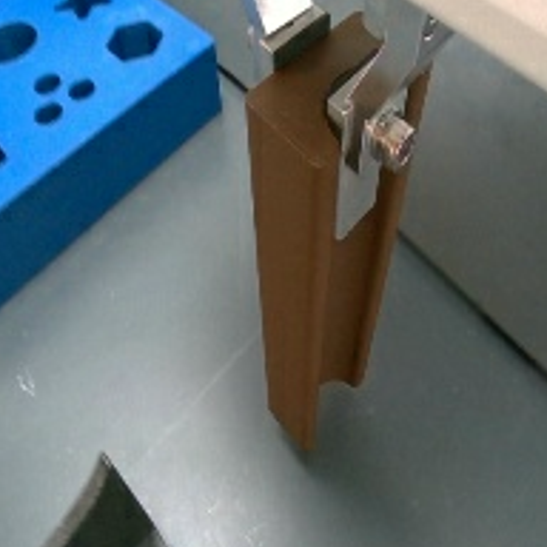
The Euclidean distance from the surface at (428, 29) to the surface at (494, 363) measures 216 mm.
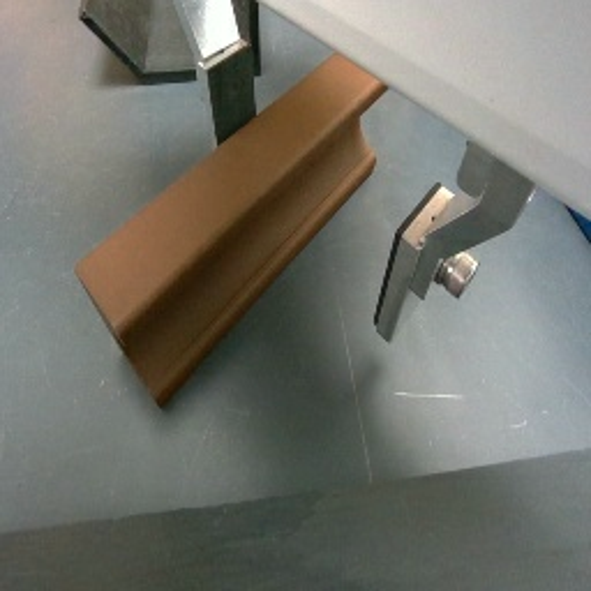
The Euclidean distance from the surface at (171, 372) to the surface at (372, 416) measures 83 mm.
